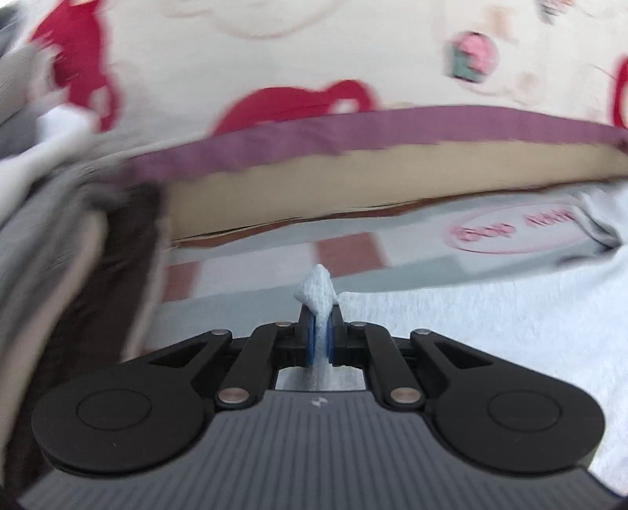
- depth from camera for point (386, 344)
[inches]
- 3.5 in.
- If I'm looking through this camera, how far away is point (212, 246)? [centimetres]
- 32.9 cm.
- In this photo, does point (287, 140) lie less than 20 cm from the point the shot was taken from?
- No.
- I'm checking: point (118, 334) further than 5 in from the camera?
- Yes.
